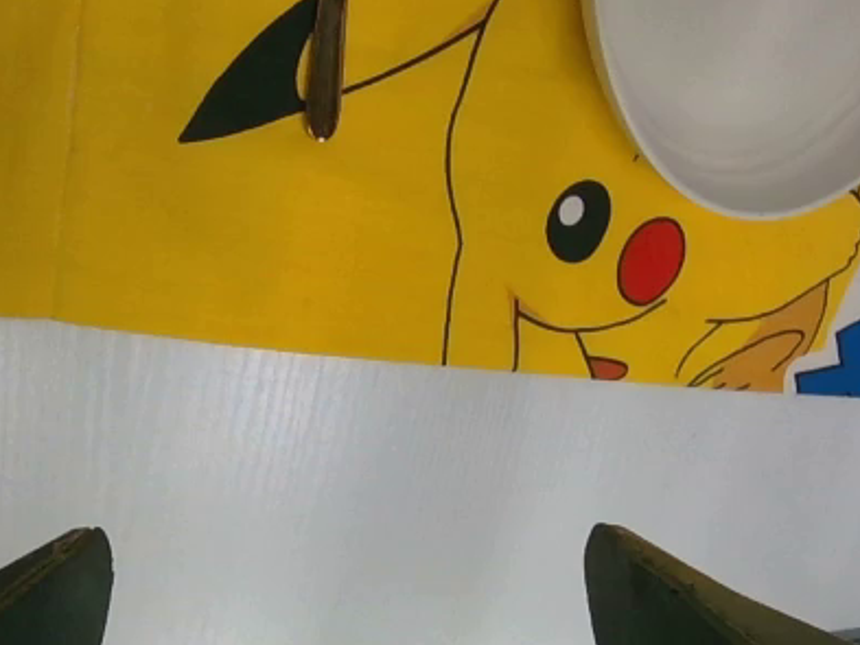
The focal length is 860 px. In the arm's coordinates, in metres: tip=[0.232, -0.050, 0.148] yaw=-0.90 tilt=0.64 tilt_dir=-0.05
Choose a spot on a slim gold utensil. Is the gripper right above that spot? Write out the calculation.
Slim gold utensil: at (331, 25)
Going straight down, the gripper lands at: (154, 344)
Error right in the picture ≈ 0.059 m
Error up in the picture ≈ 0.089 m
Picture right, in the arm's axes = (cos(yaw), sin(yaw)) = (cos(-0.90), sin(-0.90)) = (0.622, -0.783)
Picture up, in the arm's axes = (-sin(yaw), cos(yaw)) = (0.783, 0.622)
Move = error right × picture right + error up × picture up = 0.059 × (0.622, -0.783) + 0.089 × (0.783, 0.622) = (0.106, 0.009) m
Target = tip + move = (0.232, -0.050) + (0.106, 0.009) = (0.338, -0.041) m
Distance to move = √(0.106² + 0.009²) = 0.106 m
Lined up (within 0.02 m)? 0.106 ≥ 0.02, so no
